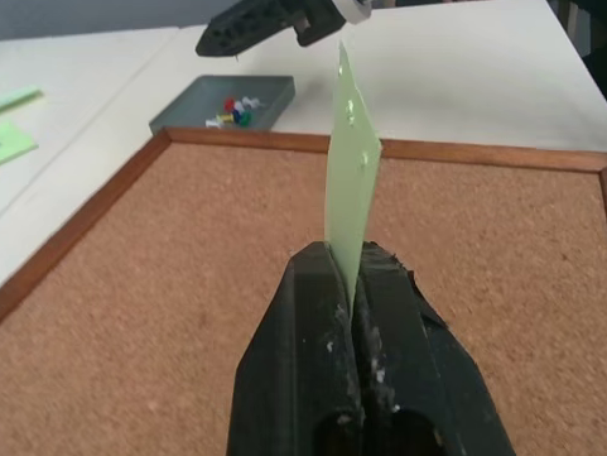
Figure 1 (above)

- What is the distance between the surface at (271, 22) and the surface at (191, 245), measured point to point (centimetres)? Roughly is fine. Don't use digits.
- fifteen centimetres
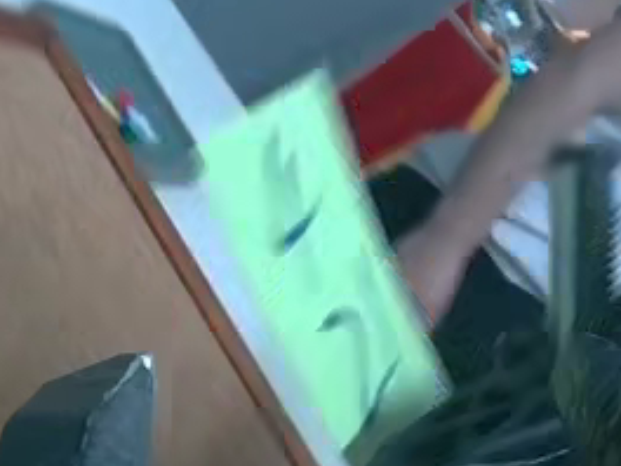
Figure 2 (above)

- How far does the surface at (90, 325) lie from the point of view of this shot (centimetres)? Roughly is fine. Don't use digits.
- twenty-nine centimetres
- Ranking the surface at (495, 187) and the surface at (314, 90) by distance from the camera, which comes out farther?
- the surface at (495, 187)
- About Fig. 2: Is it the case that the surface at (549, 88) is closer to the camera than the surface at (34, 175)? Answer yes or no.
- no
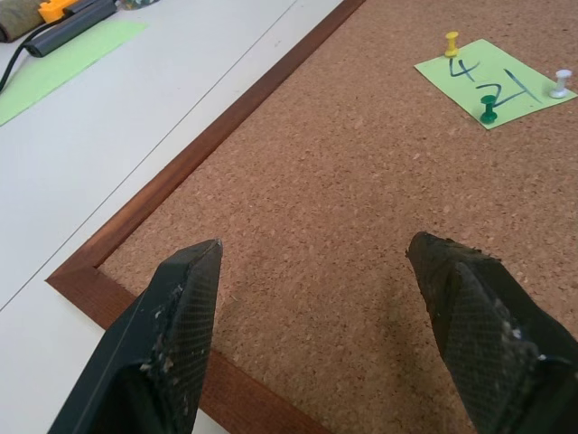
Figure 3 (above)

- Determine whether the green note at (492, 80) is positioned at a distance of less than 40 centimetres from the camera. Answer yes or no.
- yes
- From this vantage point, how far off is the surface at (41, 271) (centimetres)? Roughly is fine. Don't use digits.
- twenty centimetres
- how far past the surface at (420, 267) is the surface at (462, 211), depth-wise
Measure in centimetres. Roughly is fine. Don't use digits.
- four centimetres
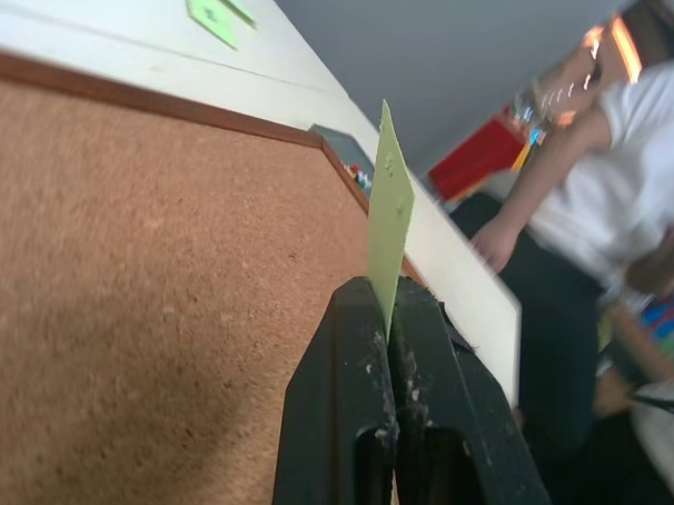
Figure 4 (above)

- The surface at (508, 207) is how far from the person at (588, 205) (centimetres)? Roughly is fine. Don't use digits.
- seventeen centimetres
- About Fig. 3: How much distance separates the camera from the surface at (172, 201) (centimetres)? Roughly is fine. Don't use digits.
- twenty centimetres
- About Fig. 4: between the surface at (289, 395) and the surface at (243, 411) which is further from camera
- the surface at (243, 411)
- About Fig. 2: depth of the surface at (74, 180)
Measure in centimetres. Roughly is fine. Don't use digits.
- thirty-four centimetres
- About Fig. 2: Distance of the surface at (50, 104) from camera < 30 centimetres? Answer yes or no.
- no
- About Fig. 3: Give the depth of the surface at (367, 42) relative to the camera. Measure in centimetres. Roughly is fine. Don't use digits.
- twenty-six centimetres
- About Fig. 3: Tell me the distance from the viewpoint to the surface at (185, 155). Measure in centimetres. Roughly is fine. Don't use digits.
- twenty-two centimetres
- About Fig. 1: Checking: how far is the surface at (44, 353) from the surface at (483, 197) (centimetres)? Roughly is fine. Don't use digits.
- twenty-two centimetres
